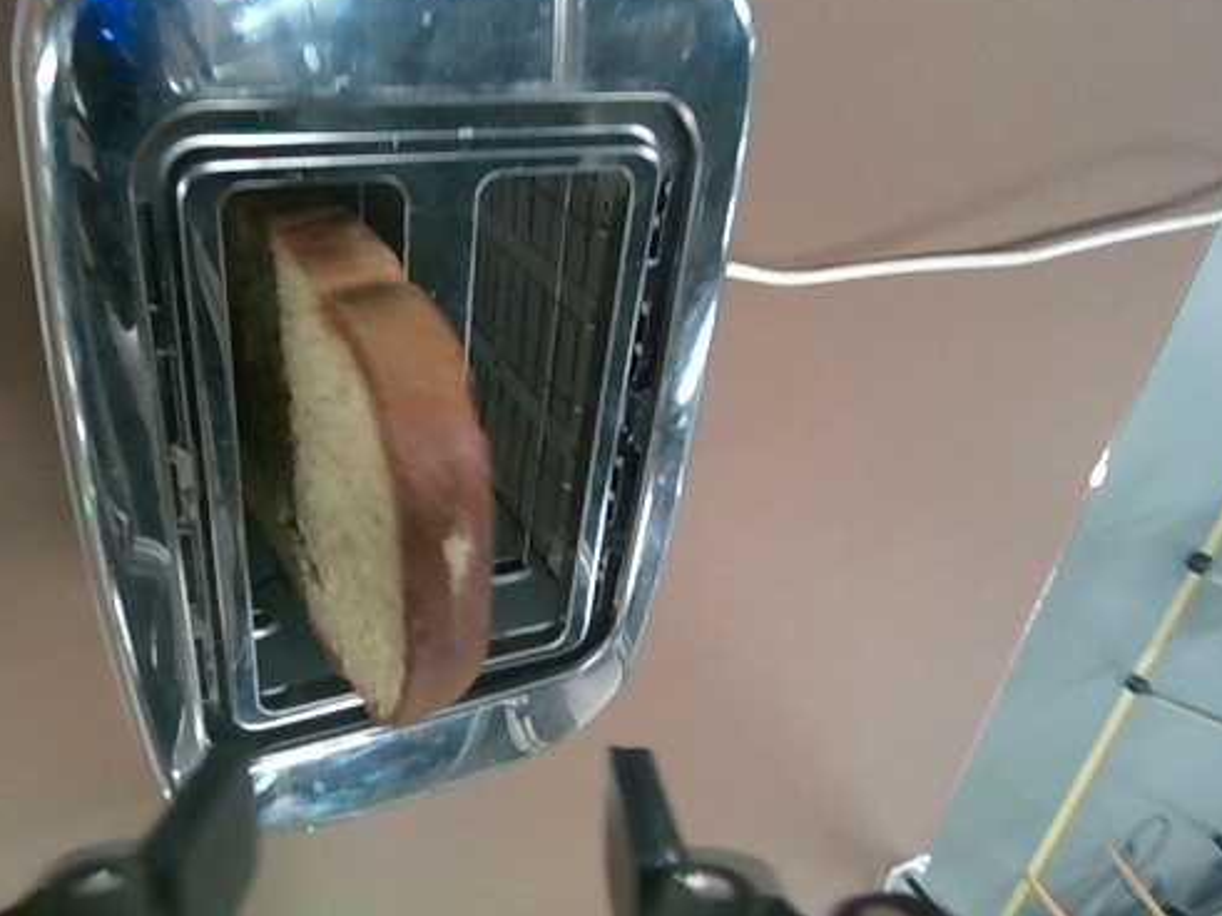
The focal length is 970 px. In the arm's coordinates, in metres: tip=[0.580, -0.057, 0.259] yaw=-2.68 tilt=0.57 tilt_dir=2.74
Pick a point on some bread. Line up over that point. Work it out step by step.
Bread: at (364, 454)
Where the gripper would land: (349, 600)
Error right in the picture ~ 0.005 m
Error up in the picture ~ 0.038 m
Picture right, in the arm's axes = (cos(yaw), sin(yaw)) = (cos(-2.68), sin(-2.68)) = (-0.895, -0.445)
Picture up, in the arm's axes = (-sin(yaw), cos(yaw)) = (0.445, -0.895)
Move = error right * picture right + error up * picture up = 0.005 * (-0.895, -0.445) + 0.038 * (0.445, -0.895) = (0.012, -0.036) m
Target = tip + move = (0.580, -0.057) + (0.012, -0.036) = (0.592, -0.093) m
Length of the move = sqrt(0.012**2 + (-0.036)**2) = 0.038 m
Lined up before the move (within 0.02 m)? 0.038 >= 0.02, so no
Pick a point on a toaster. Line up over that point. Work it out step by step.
Toaster: at (486, 48)
Where the gripper would land: (349, 600)
Error right in the picture ~ 0.041 m
Error up in the picture ~ 0.106 m
Picture right, in the arm's axes = (cos(yaw), sin(yaw)) = (cos(-2.68), sin(-2.68)) = (-0.895, -0.445)
Picture up, in the arm's axes = (-sin(yaw), cos(yaw)) = (0.445, -0.895)
Move = error right * picture right + error up * picture up = 0.041 * (-0.895, -0.445) + 0.106 * (0.445, -0.895) = (0.010, -0.113) m
Target = tip + move = (0.580, -0.057) + (0.010, -0.113) = (0.590, -0.170) m
Length of the move = sqrt(0.010**2 + (-0.113)**2) = 0.113 m
Lined up before the move (within 0.02 m)? 0.113 >= 0.02, so no
